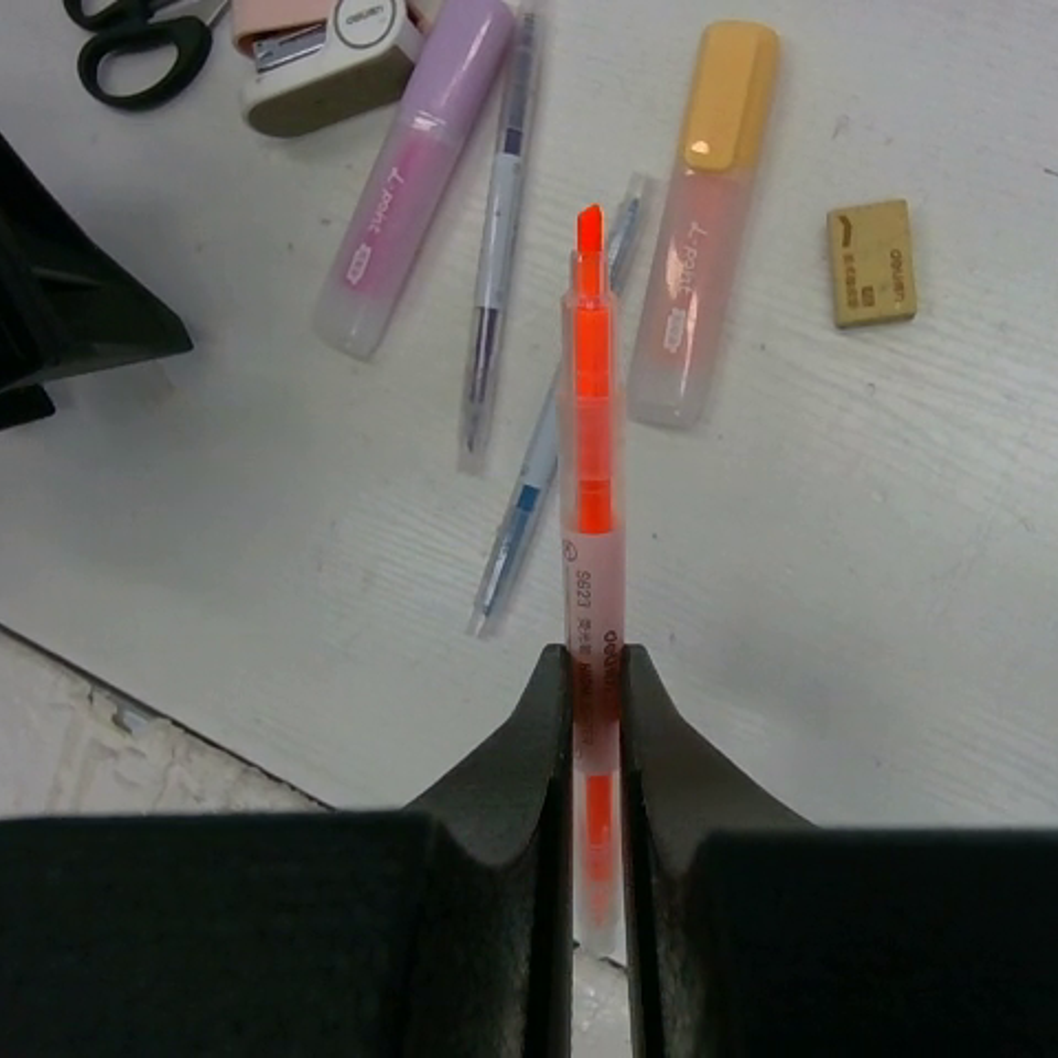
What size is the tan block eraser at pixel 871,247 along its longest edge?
close to 3.3 cm

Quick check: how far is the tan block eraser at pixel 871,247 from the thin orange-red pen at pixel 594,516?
Looks like 15.7 cm.

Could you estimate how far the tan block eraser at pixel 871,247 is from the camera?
About 24.1 cm.

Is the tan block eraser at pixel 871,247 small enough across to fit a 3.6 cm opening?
yes

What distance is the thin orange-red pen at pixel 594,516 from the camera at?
12.8 cm or so.

